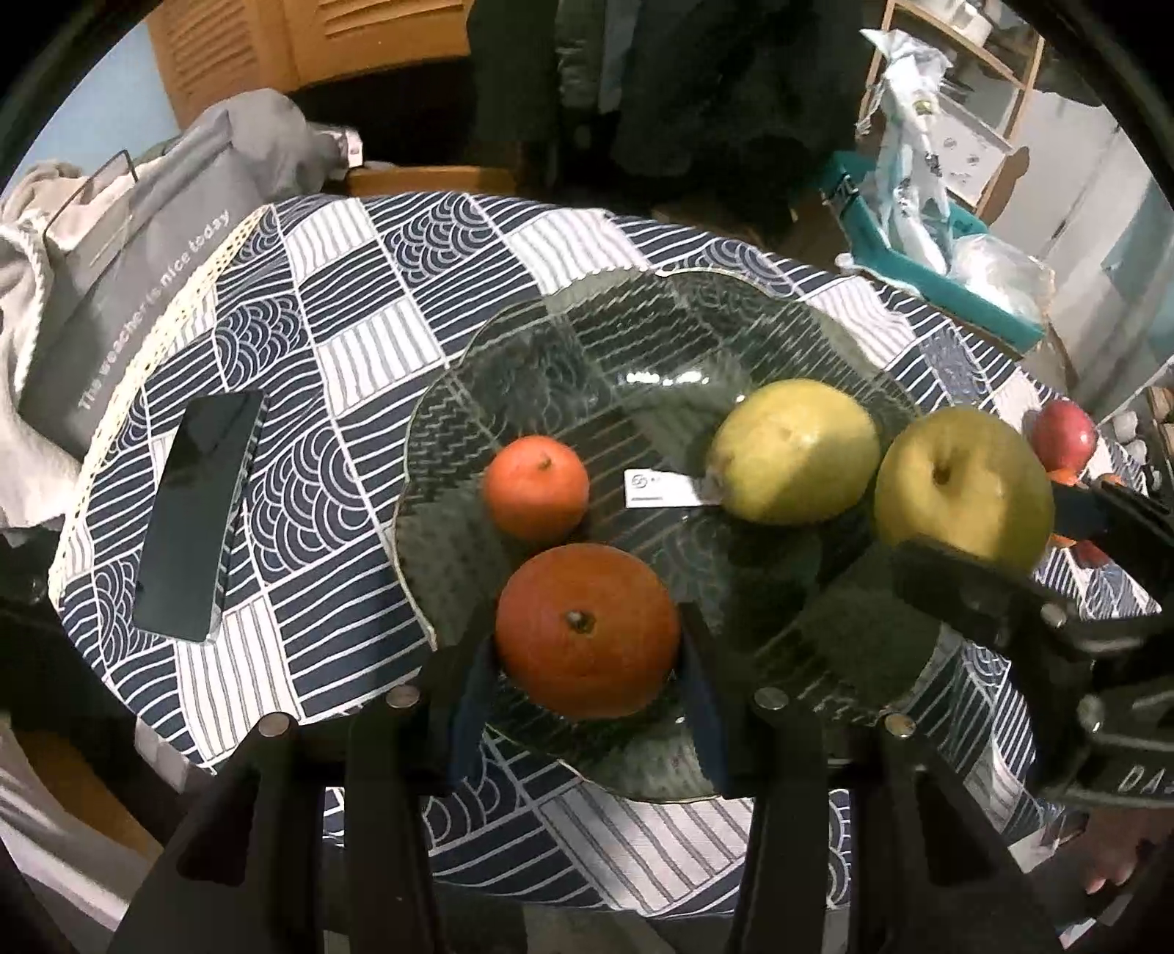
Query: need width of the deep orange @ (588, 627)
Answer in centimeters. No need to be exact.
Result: 4 centimeters
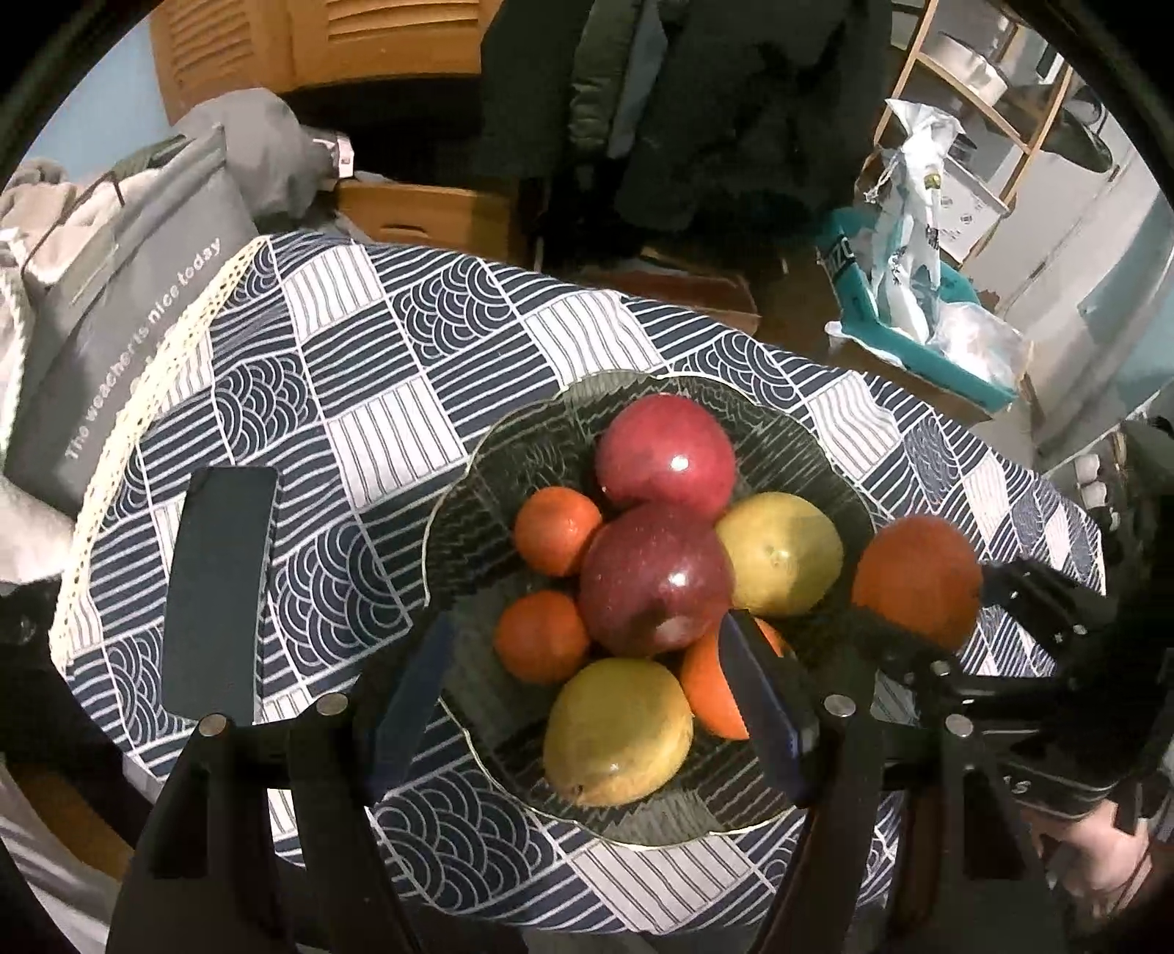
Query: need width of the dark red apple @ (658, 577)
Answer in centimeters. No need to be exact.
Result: 7 centimeters
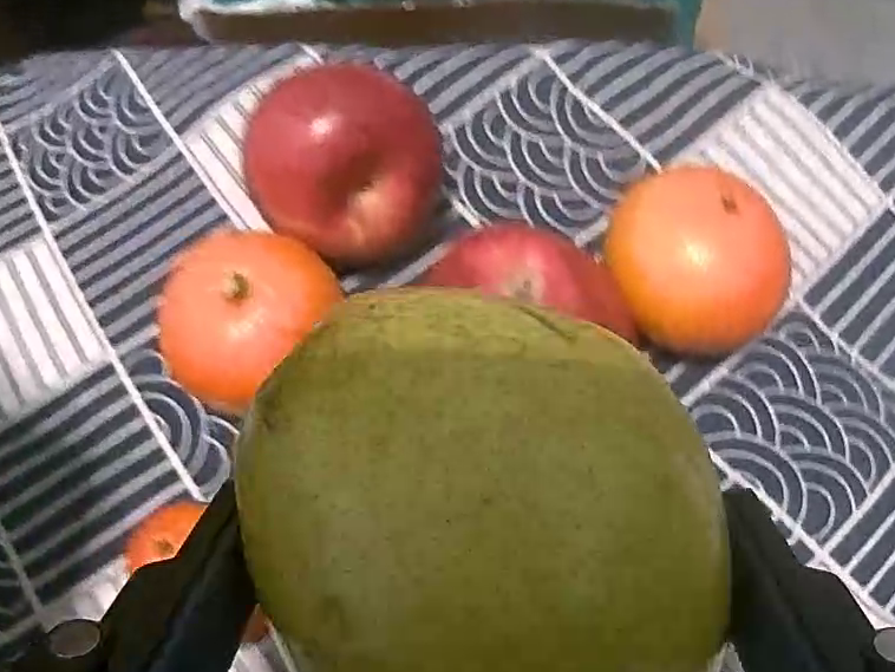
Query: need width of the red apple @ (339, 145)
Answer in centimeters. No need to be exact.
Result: 7 centimeters
